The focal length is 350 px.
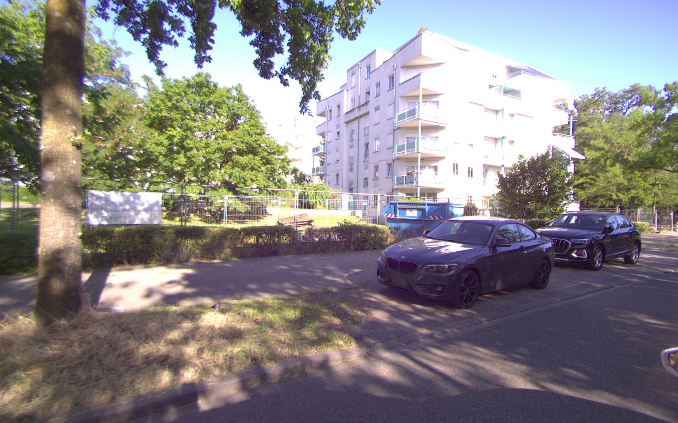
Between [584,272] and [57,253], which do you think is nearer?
[57,253]

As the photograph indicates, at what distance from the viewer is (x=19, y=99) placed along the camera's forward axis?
10748 millimetres

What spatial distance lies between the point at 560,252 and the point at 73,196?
10980mm

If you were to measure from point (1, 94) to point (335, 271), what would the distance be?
31.3ft

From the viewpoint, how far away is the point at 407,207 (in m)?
17.5

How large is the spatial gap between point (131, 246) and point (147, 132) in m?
18.2

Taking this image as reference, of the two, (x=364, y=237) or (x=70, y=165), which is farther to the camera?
(x=364, y=237)

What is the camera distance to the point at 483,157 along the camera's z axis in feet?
112

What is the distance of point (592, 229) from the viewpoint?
9982mm

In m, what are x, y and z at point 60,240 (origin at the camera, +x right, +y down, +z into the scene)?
(-2.87, 0.26, 3.56)

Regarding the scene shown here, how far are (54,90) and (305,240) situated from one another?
8.33 m

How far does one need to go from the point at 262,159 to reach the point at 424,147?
535 inches

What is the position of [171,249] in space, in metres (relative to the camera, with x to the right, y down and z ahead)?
(-4.36, 0.88, 8.88)

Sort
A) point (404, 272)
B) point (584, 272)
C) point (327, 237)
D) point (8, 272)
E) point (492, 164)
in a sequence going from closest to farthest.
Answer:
1. point (404, 272)
2. point (8, 272)
3. point (584, 272)
4. point (327, 237)
5. point (492, 164)

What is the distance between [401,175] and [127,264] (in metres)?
25.7

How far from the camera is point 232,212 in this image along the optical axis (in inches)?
1188

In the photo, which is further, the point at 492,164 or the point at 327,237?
the point at 492,164

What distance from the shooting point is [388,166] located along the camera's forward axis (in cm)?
3514

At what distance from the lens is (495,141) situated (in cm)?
3588

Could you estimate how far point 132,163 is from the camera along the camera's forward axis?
80.4 feet

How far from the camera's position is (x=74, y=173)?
3725 millimetres

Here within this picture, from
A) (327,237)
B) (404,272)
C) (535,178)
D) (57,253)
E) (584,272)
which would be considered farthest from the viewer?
(535,178)

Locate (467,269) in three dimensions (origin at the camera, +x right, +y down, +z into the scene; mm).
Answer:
(2065, 881, 5697)
